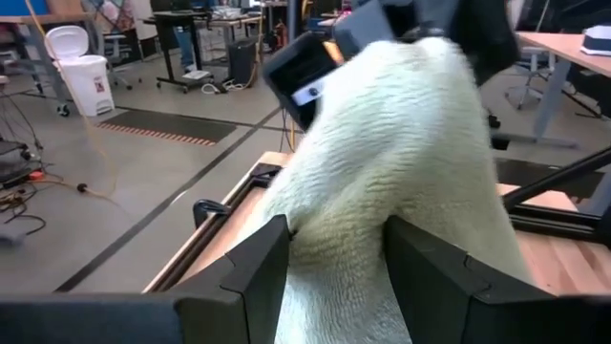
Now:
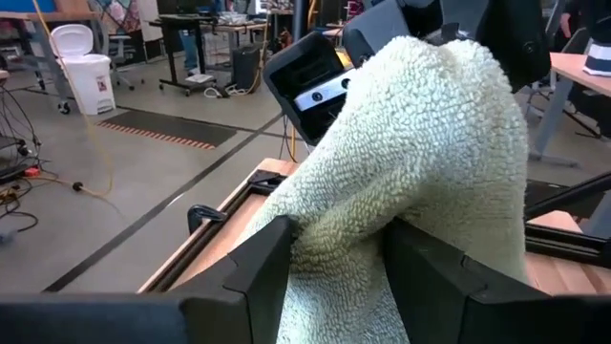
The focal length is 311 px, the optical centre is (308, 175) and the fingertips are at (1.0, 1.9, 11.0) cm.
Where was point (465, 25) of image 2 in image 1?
[439, 22]
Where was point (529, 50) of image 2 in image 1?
[498, 41]
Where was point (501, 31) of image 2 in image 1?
[469, 27]
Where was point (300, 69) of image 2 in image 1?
[296, 67]
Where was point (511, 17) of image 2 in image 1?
[478, 16]
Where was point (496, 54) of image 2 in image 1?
[466, 48]
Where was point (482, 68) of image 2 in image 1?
[451, 61]
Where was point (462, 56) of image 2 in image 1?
[433, 51]
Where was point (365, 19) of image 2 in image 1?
[352, 19]
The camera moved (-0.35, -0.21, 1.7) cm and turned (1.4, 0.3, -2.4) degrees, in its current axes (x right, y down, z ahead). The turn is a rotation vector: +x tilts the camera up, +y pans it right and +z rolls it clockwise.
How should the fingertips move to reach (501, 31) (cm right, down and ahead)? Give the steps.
In image 1: (469, 27)
Lens distortion: small
Without the rotation = (469, 27) rotated by (-1.4, -0.3, 2.4) degrees = (471, 43)
Parallax in x = 471 - 501 = -30 px
Pixels from centre = 471 - 308 = 163 px
Depth = (focal length × move right - pixels from centre × move ahead) / parallax = (311 × (-0.35) - 163 × 1.7) / (-30) = (-108.85 - 277.1) / (-30) = -385.95 / (-30) = 12.9 cm
Right of the camera ≈ 8.2 cm
Down from the camera ≈ -6.1 cm
Offset = (right, down, depth) - fingertips = (8.2, -6.1, 12.9) - (1.0, 1.9, 11.0) = (7.2, -8.0, 1.9) cm
Would closing now pinch that exact spot? no
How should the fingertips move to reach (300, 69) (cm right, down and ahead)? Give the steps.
In image 1: (296, 67)
Lens distortion: small
Without the rotation = (296, 67) rotated by (-1.4, -0.3, 2.4) degrees = (299, 75)
Parallax in y = 75 - 69 = 6 px, too small to triangulate
Estimated depth ≈ 18.1 cm
Right of the camera = (x - centre x) × depth / focal length = (300 - 308) × 18.1 / 311 = -0.5 cm
Down from the camera = (y - centre y) × depth / focal length = (69 - 175) × 18.1 / 311 = -6.2 cm
Offset = (right, down, depth) - fingertips = (-0.5, -6.2, 18.1) - (1.0, 1.9, 11.0) = (-1.5, -8.1, 7.1) cm
Would closing now pinch that exact spot? no
